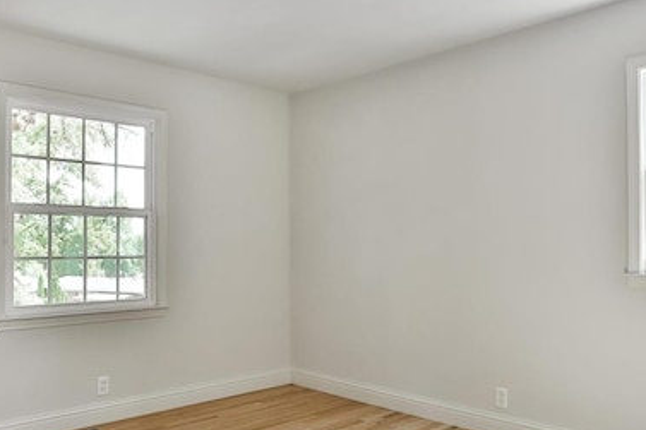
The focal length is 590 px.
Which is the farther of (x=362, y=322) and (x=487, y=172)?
(x=362, y=322)

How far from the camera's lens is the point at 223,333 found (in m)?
5.03

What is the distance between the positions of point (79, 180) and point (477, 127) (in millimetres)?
2792

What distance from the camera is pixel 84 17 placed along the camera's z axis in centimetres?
380

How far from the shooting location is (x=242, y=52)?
4399 mm

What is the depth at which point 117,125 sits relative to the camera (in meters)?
4.51

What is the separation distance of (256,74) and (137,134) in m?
1.07

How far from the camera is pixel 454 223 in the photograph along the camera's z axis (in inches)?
164

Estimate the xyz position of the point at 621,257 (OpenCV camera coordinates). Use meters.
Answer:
(1.71, 0.25, 3.27)

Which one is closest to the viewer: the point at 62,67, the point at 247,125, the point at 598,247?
the point at 598,247

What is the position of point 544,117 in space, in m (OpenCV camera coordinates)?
(1.39, -0.61, 3.66)

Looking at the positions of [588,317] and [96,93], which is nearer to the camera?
[588,317]

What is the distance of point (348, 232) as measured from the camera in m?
5.00

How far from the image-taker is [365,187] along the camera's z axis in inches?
191

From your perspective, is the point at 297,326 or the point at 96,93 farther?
the point at 297,326

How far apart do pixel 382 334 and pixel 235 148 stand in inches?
79.8

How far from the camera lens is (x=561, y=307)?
353 centimetres

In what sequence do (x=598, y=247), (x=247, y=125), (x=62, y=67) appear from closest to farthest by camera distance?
(x=598, y=247), (x=62, y=67), (x=247, y=125)

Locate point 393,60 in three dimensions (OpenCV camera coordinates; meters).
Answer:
(0.54, -1.16, 4.50)

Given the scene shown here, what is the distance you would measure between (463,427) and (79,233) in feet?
9.84

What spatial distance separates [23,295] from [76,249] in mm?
450

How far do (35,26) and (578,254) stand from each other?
370cm

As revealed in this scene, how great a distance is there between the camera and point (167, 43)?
4.24m
